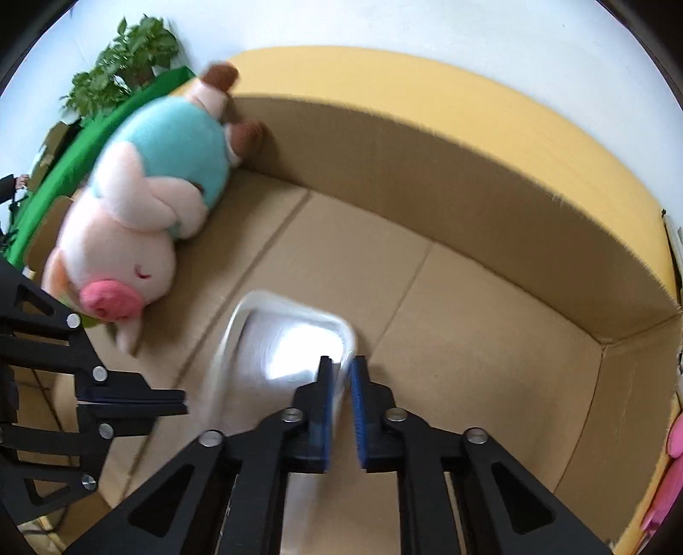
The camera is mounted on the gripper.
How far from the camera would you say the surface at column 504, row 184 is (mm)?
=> 102
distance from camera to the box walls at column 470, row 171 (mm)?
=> 109
